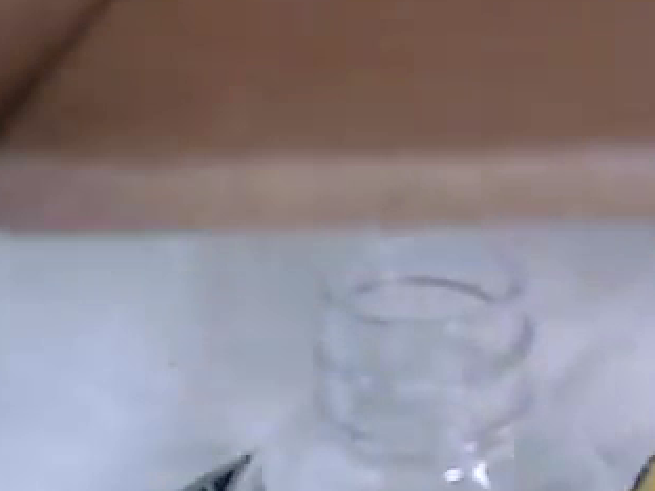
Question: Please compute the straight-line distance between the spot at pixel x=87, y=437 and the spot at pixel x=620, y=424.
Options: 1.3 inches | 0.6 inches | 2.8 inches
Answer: 2.8 inches

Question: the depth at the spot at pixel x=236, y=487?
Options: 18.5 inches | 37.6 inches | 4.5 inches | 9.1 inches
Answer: 4.5 inches

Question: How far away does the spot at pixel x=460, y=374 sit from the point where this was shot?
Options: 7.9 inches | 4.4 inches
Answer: 4.4 inches

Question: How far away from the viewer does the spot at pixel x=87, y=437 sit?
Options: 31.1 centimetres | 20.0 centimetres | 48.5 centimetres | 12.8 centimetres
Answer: 12.8 centimetres

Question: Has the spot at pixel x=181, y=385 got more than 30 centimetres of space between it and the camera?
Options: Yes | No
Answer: No

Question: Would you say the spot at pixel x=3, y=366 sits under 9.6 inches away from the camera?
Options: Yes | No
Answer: Yes

